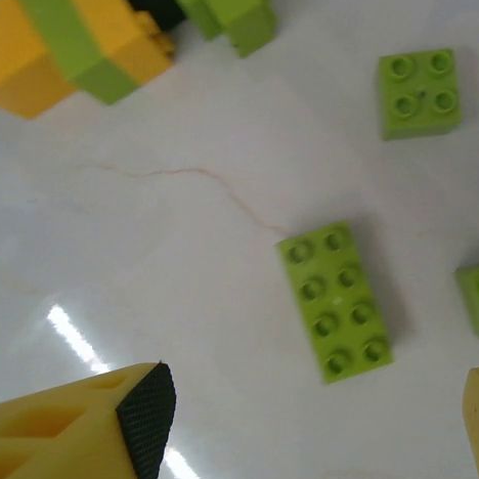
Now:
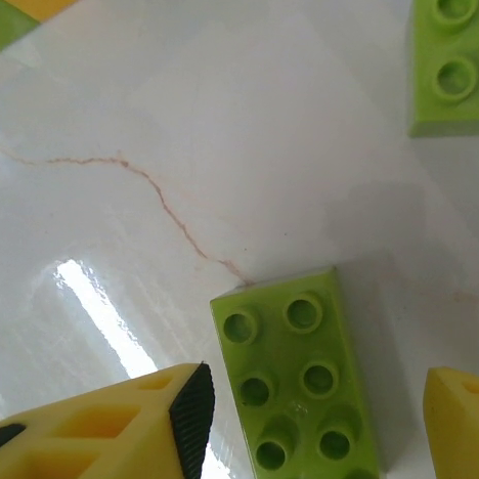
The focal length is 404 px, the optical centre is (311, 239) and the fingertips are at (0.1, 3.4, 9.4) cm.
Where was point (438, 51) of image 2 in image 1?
[394, 92]
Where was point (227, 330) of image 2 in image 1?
[290, 257]
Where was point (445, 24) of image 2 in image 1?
[397, 77]
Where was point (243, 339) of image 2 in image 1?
[300, 260]
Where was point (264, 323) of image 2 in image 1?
[312, 250]
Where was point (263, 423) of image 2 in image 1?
[316, 310]
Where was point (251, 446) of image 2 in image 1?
[309, 326]
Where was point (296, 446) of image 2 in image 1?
[337, 321]
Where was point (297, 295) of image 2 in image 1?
[330, 232]
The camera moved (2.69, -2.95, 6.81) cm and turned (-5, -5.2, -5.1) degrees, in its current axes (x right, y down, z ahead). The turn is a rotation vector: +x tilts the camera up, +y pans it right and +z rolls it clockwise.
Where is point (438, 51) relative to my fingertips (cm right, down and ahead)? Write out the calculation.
Match in image 1: (394, 92)
Lens distortion: small
With the camera's turn undone = (394, 92) rotated by (5, 5.2, 5.1) degrees = (452, 57)
Parallax in x = 452 - 438 = 14 px
Pixels from centre = 452 - 311 = 141 px
Depth = (focal length * move right - pixels from centre * move ahead) / parallax = (404 * 2.69 - 141 * 6.81) / 14 = (1086.76 - 960.21) / 14 = 126.55 / 14 = 9.0 cm
Right of the camera = (x - centre x) * depth / focal length = (438 - 311) * 9.0 / 404 = 2.8 cm
Down from the camera = (y - centre y) * depth / focal length = (51 - 239) * 9.0 / 404 = -4.2 cm
From the fingertips = (right, down, depth) - fingertips = (2.8, -4.2, 9.0) - (0.1, 3.4, 9.4) = (2.7, -7.6, -0.4) cm
If I closed now, would that point be between the fingertips? no
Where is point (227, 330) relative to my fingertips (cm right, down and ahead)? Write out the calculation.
Match in image 1: (290, 257)
Lens distortion: small
With the camera's turn undone = (290, 257) rotated by (5, 5.2, 5.1) degrees = (327, 221)
Parallax in y = 221 - 330 = -109 px
Pixels from centre = 221 - 239 = -18 px
Depth = (focal length * move down - pixels from centre * move ahead) / parallax = (404 * (-2.95) - (-18) * 6.81) / (-109) = (-1191.8 - (-122.58)) / (-109) = -1069.22 / (-109) = 9.8 cm
Right of the camera = (x - centre x) * depth / focal length = (227 - 311) * 9.8 / 404 = -2.0 cm
Down from the camera = (y - centre y) * depth / focal length = (330 - 239) * 9.8 / 404 = 2.2 cm
From the fingertips = (right, down, depth) - fingertips = (-2.0, 2.2, 9.8) - (0.1, 3.4, 9.4) = (-2.1, -1.2, 0.4) cm
If I closed now, would that point be between the fingertips? maybe
